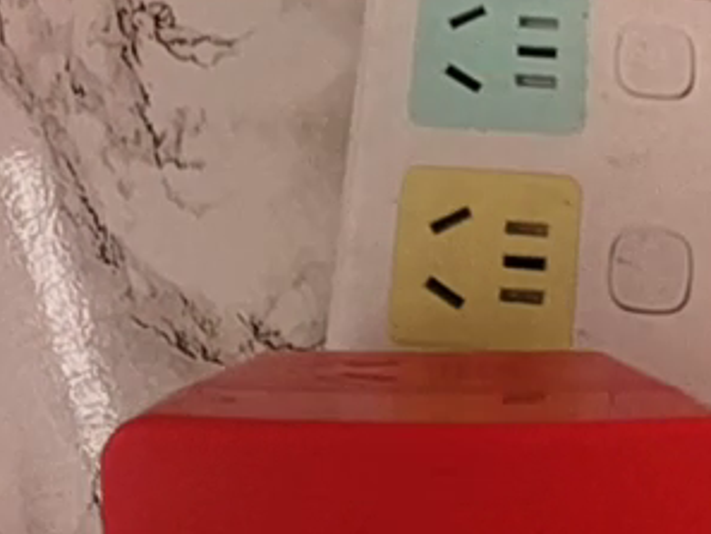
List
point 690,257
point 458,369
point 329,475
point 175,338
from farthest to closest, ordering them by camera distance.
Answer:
point 175,338 → point 690,257 → point 458,369 → point 329,475

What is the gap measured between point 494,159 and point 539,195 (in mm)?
11

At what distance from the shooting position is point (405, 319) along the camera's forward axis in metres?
0.152

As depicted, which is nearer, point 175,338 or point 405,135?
point 405,135

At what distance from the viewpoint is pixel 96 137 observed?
20.3 cm

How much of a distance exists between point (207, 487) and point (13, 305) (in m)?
0.153

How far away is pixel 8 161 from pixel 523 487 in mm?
183

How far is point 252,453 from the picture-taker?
67 mm

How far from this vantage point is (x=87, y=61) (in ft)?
0.677

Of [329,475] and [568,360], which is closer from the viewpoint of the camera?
[329,475]

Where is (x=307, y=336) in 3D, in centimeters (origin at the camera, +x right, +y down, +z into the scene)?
(-1.1, 1.6, 18.6)

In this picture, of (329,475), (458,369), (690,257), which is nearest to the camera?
(329,475)

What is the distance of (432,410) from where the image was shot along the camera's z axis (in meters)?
0.074

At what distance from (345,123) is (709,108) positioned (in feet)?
0.273

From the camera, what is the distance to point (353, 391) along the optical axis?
0.085 m

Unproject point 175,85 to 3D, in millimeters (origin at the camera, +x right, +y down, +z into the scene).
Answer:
(-45, -45, 201)

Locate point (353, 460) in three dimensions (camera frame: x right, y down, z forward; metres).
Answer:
(0.000, 0.016, 0.066)

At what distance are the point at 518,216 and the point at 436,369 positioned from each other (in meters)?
0.055

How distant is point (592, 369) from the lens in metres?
0.108

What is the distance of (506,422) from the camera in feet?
0.218

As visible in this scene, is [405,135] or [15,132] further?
[15,132]

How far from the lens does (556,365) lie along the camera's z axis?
0.111m

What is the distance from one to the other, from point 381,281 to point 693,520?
0.313 feet
